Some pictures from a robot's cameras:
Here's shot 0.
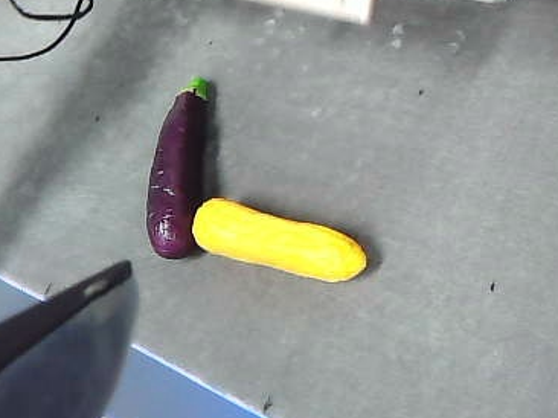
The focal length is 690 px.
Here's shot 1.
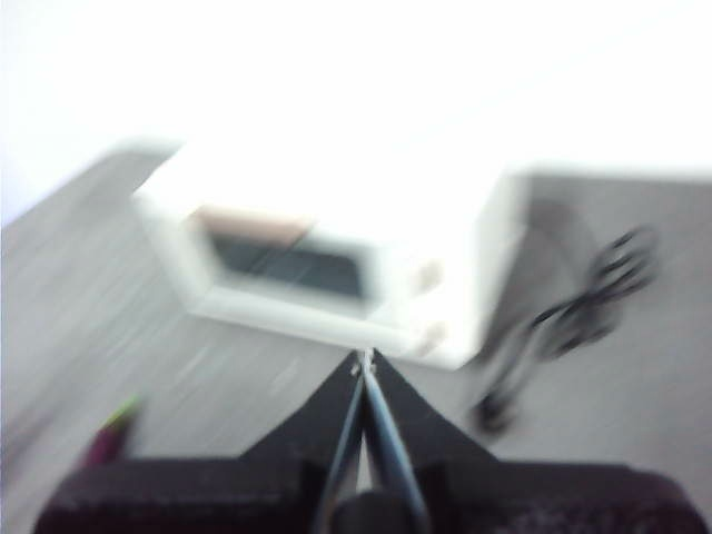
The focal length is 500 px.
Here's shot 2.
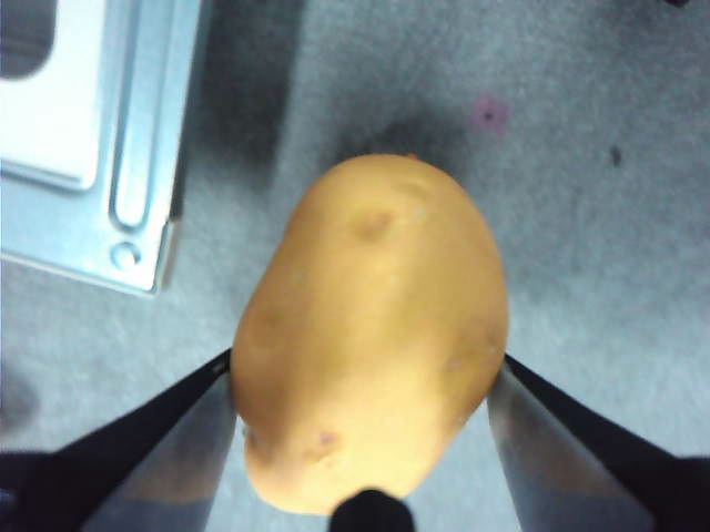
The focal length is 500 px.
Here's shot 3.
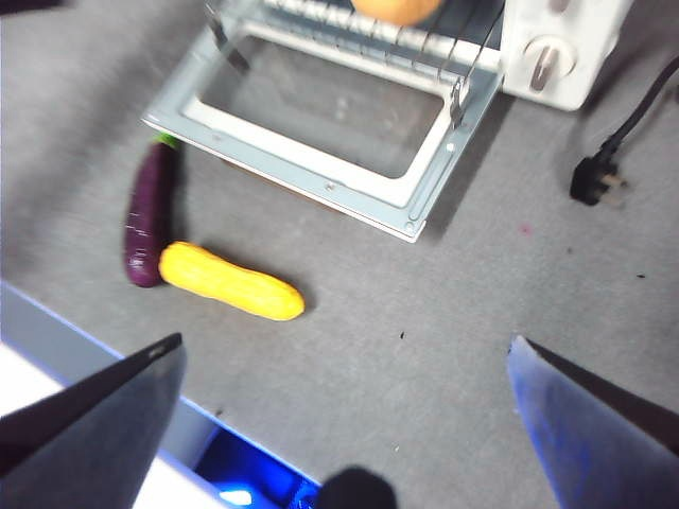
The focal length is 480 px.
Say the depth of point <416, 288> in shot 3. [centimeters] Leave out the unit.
39.8
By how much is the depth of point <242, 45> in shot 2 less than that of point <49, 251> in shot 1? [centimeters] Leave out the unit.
70.6
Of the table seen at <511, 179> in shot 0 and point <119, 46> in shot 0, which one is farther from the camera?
point <119, 46> in shot 0
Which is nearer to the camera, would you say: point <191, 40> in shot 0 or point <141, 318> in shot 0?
point <141, 318> in shot 0
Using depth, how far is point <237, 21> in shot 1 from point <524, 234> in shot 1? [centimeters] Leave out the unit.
55.1
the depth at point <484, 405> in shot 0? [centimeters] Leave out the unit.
40.6
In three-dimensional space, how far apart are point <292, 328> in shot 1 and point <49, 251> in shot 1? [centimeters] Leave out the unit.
50.6
